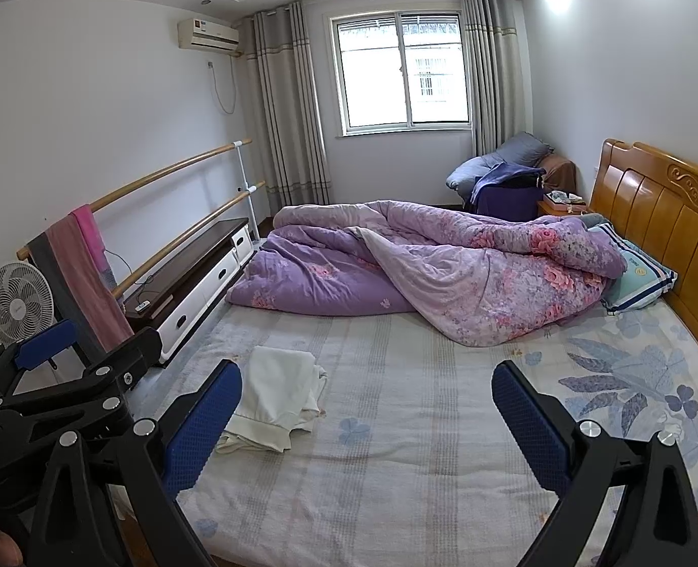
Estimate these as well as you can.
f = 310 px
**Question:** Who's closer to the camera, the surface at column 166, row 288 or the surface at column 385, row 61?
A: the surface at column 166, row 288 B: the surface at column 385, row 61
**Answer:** A

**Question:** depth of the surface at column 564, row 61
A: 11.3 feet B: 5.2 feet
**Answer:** B

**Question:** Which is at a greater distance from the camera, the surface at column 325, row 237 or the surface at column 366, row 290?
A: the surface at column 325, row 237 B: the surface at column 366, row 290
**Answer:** A

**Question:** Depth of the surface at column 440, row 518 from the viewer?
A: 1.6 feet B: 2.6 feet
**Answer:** A

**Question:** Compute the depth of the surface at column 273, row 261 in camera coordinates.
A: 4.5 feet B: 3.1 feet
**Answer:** A

